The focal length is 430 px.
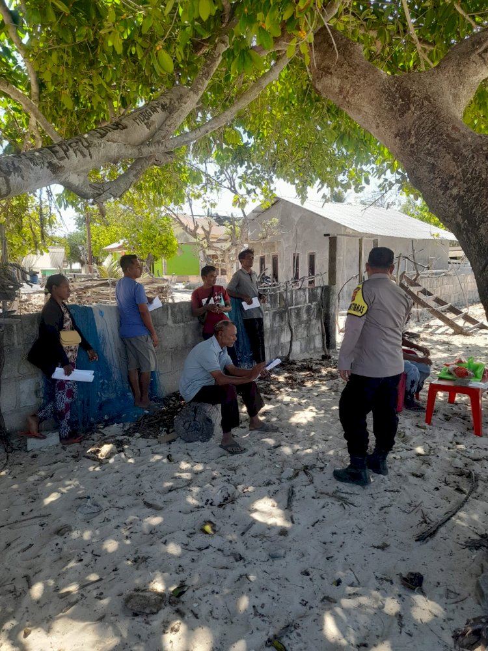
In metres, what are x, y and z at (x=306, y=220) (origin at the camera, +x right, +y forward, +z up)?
(2.72, 18.95, 4.59)

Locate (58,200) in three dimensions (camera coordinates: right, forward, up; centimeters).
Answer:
(-301, 704, 202)

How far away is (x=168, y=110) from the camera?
427 centimetres

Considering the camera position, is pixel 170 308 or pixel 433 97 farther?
pixel 170 308

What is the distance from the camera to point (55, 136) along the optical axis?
165 inches

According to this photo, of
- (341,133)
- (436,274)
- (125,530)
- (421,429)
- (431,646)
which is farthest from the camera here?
(436,274)

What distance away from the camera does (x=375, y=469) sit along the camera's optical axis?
383 cm

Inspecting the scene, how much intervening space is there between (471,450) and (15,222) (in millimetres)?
7071

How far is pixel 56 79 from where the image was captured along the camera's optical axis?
16.1 ft

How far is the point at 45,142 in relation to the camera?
21.1 ft

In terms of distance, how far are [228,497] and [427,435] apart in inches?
95.6

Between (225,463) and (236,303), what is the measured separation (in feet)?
10.2

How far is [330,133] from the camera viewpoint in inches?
273

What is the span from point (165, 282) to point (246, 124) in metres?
7.21

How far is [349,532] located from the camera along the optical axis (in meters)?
3.01

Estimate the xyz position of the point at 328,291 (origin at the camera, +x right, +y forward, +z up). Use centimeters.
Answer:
(166, 856, 67)

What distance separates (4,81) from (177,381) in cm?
395

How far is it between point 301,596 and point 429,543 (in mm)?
1007

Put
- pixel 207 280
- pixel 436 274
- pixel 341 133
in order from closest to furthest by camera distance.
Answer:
1. pixel 207 280
2. pixel 341 133
3. pixel 436 274

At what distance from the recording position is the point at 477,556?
107 inches

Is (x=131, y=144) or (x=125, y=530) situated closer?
(x=125, y=530)

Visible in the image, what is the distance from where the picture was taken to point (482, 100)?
232 inches

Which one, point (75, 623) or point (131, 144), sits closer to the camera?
point (75, 623)
